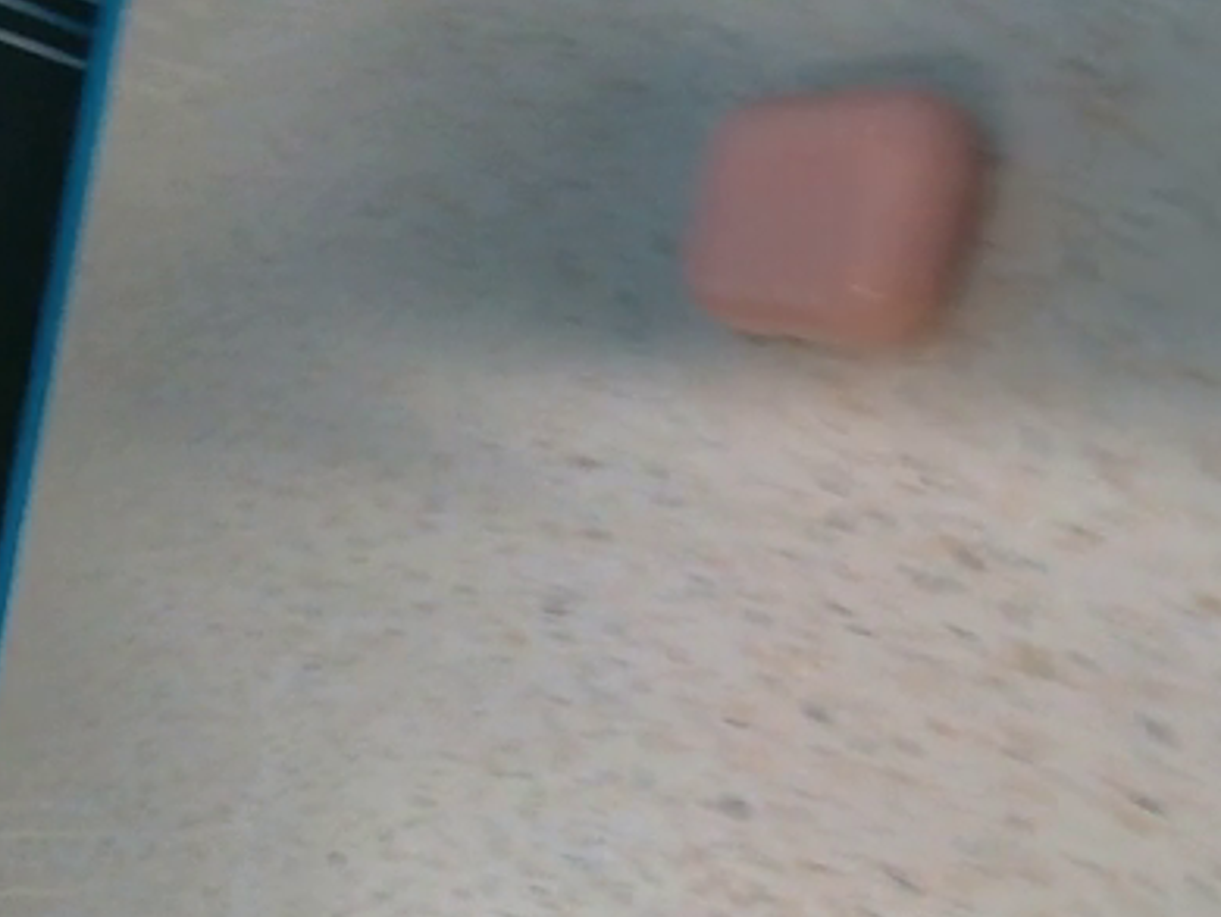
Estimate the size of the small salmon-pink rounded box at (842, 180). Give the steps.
Real size ~ 4.2 cm
Endpoints: (821, 340), (855, 92)
Size in the image = sqrt((855 - 821)**2 + (340 - 92)**2) = 250 px
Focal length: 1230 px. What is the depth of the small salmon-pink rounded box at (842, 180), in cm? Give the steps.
Depth = focal length * real size / size in the image = 1230 * 4.2 / 250 = 20.7 cm
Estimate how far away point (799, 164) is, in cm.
21.5
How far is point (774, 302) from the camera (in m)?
0.219
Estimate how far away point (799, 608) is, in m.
0.230
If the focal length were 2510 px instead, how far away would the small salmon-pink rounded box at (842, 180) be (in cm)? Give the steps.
Depth = focal length * real size / size in the image = 2510 * 4.2 / 250 = 42.2 cm
